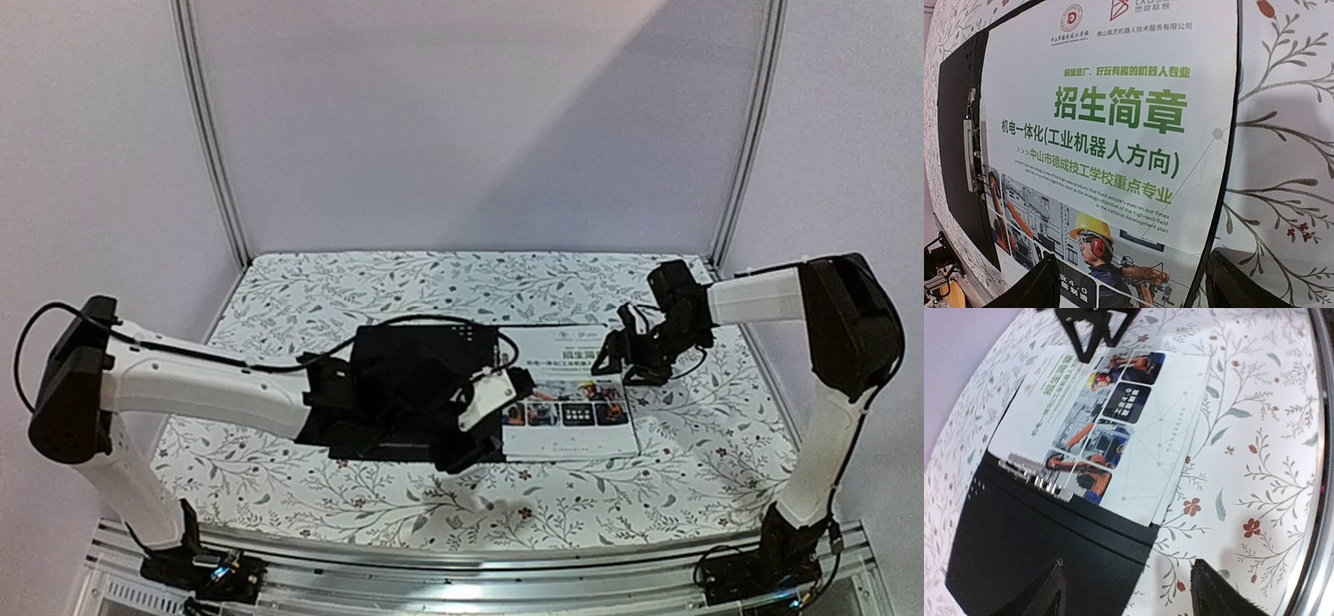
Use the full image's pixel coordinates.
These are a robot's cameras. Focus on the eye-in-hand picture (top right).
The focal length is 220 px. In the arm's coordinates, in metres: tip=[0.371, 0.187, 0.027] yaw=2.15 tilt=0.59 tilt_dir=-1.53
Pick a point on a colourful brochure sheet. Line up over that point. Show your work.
Colourful brochure sheet: pixel (1116, 128)
Where the gripper would land: (1147, 250)
Gap right in the image ≈ -0.015 m
Gap up in the image ≈ 0.063 m
Image right, in the arm's axes = (cos(yaw), sin(yaw)) = (cos(2.15), sin(2.15)) = (-0.547, 0.837)
Image up, in the arm's axes = (-sin(yaw), cos(yaw)) = (-0.837, -0.547)
Move = gap right * image right + gap up * image up = -0.015 * (-0.547, 0.837) + 0.063 * (-0.837, -0.547) = (-0.045, -0.047) m
New position = tip + move = (0.371, 0.187) + (-0.045, -0.047) = (0.326, 0.140) m
Distance to move = sqrt((-0.045)^2 + (-0.047)^2) = 0.065 m
Already lined up (within 0.02 m)? 0.065 >= 0.02, so no
